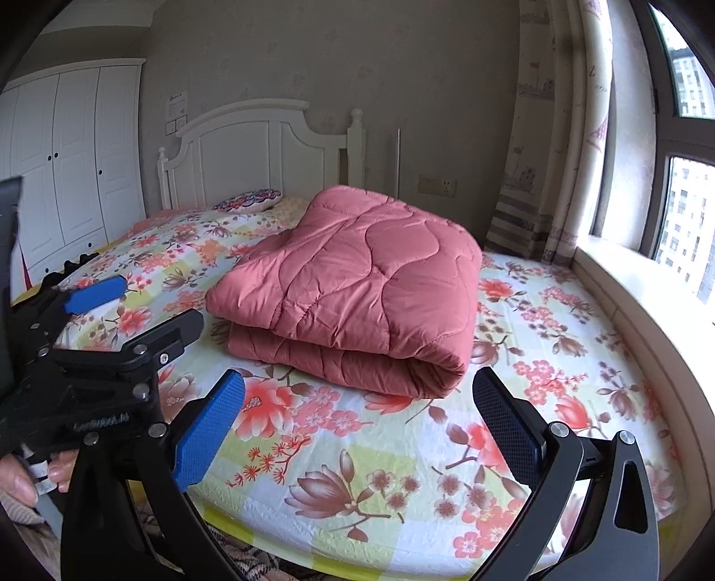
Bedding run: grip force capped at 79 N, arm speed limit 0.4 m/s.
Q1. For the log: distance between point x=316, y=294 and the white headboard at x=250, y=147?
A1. About 160 centimetres.

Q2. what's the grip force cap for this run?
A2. 79 N

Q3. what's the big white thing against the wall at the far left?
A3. a white wardrobe

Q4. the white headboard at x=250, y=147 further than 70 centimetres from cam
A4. Yes.

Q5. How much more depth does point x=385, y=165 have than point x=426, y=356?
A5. About 110 centimetres.

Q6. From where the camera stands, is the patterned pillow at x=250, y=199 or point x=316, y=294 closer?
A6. Point x=316, y=294.

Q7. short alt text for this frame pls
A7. Folded pink quilt on a floral bed, seen between gripper jaws

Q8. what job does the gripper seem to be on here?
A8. It looks like folding or handling bedding on a bed.

